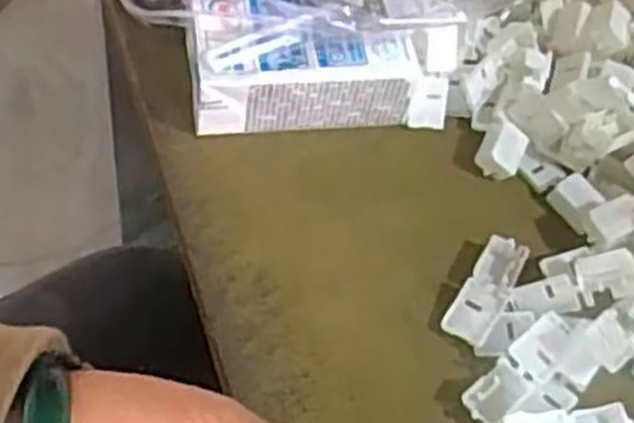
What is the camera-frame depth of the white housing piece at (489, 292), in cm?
40.2
